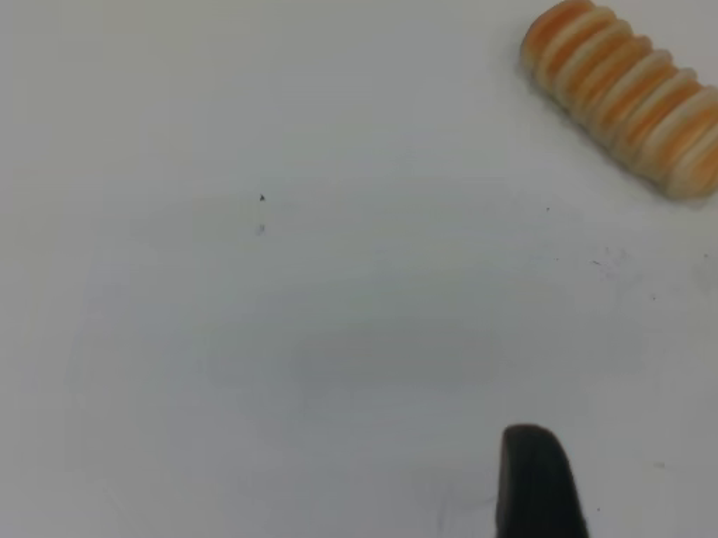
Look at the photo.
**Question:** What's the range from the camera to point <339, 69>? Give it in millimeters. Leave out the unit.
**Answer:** 525

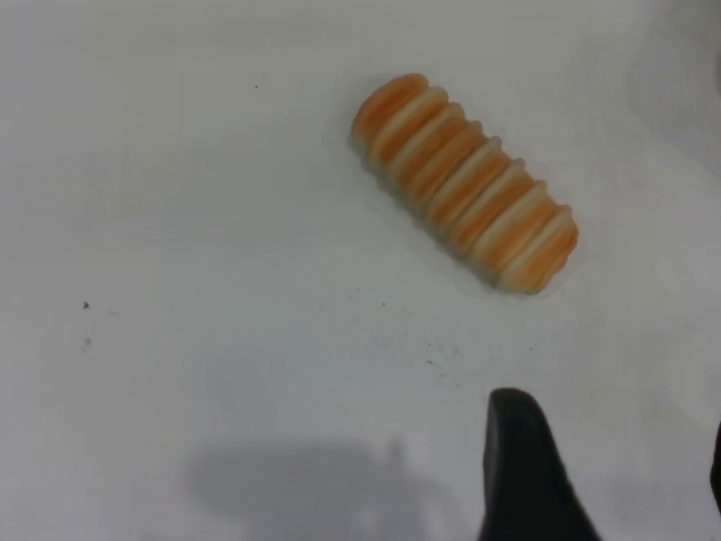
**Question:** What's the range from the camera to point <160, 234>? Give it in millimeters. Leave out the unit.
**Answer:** 364

